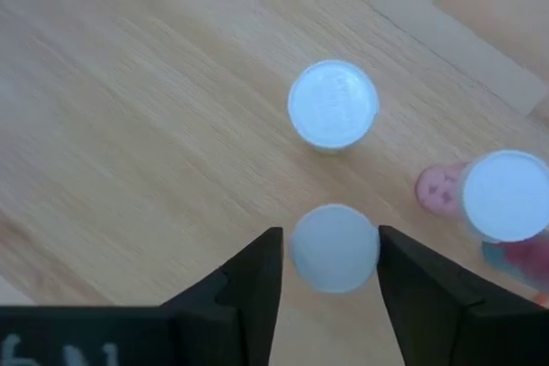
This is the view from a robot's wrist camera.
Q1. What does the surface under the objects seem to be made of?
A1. It seems to be made of wood, or something with a wood-grain finish.

Q2. How far away from the fingertips is the white-capped medicine bottle seen at (333, 247)? Report lengths in centimetres. Use a full sentence.
A2. Measured at the fingertips, my distance to the white-capped medicine bottle seen at (333, 247) is 1.4 centimeters.

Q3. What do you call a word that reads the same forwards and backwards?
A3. It is called a palindrome.

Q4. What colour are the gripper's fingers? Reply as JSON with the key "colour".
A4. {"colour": "black"}

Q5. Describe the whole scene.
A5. A gripper is reaching down towards a tabletop, with a round white-topped object between its fingers. Another round white-topped object stands further away, and a third is at the right beside some pink and other coloured items. The rest of the surface is mostly bare.

